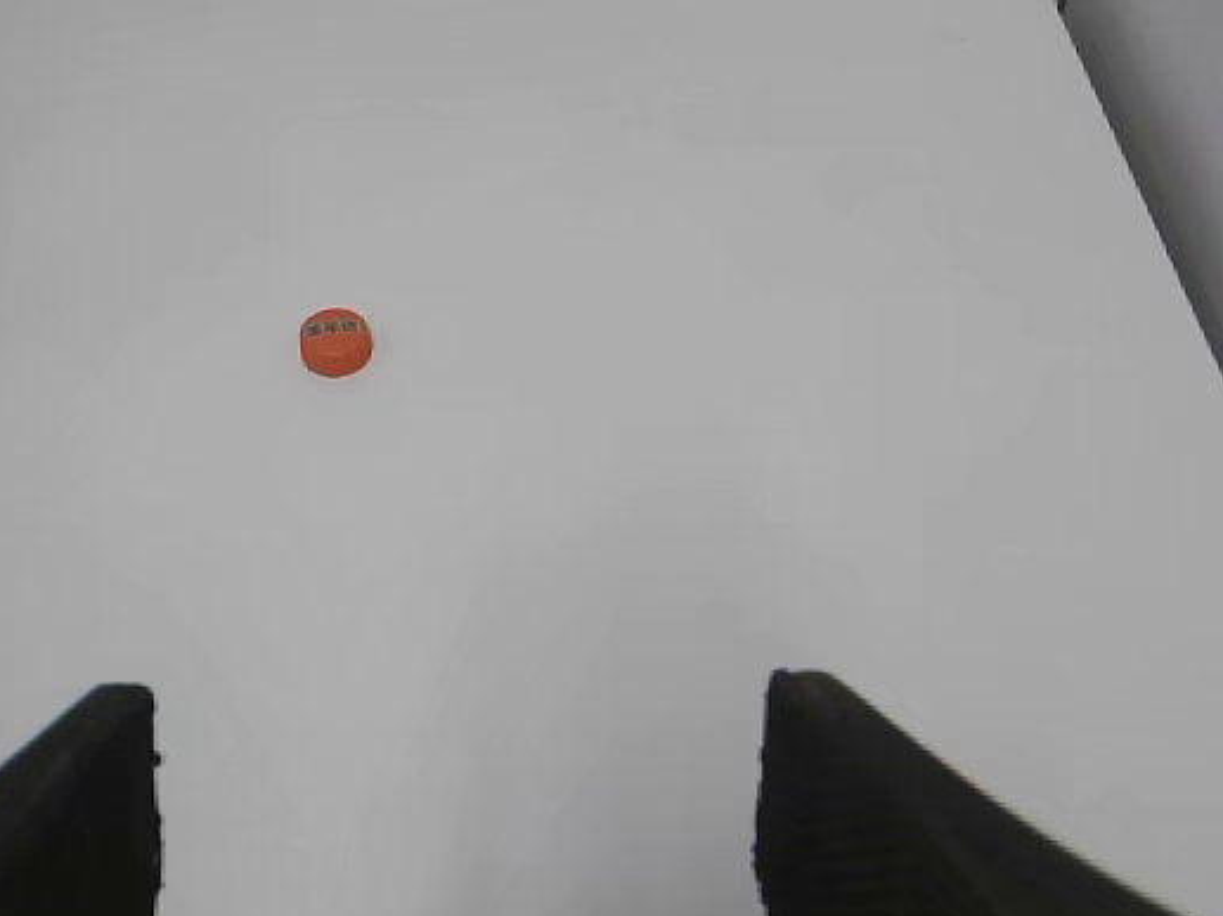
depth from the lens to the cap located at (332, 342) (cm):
47.8
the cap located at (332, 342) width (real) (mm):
30
